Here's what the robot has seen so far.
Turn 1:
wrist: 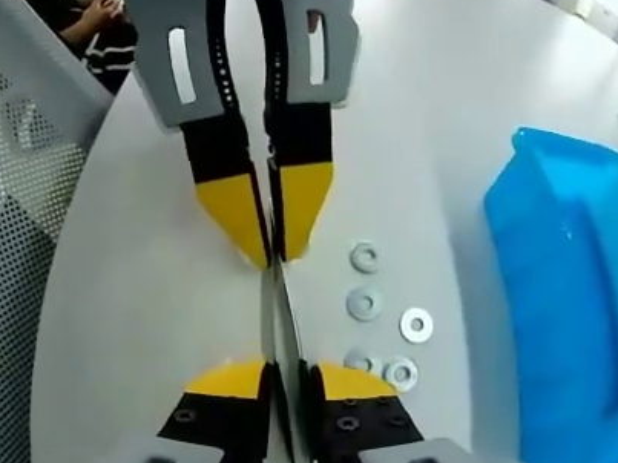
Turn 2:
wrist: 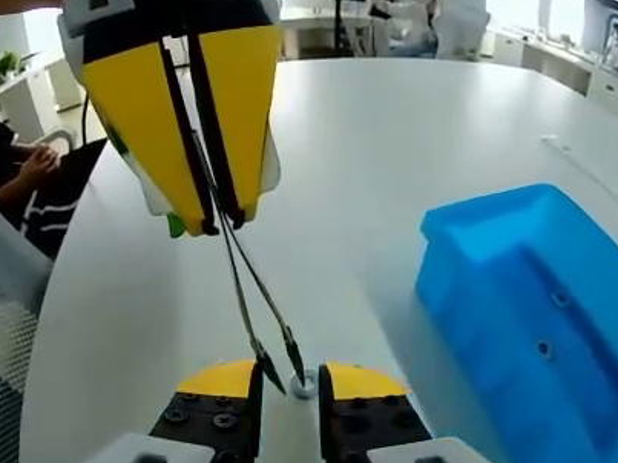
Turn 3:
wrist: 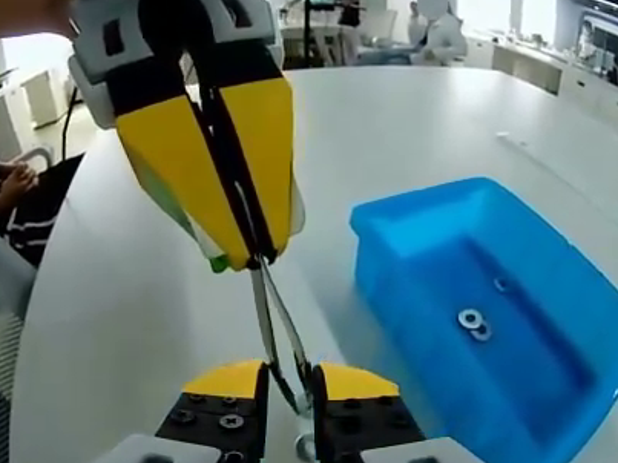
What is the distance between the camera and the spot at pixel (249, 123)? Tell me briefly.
Close to 82 millimeters.
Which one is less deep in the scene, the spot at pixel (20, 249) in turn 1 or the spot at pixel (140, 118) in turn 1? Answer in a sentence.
The closer one is the spot at pixel (20, 249) in turn 1.
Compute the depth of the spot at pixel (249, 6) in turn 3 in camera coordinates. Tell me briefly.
Looks like 98 millimeters.
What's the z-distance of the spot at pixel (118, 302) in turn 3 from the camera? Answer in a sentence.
The depth is 187 millimeters.
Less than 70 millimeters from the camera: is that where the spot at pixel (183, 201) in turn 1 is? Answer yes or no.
No.
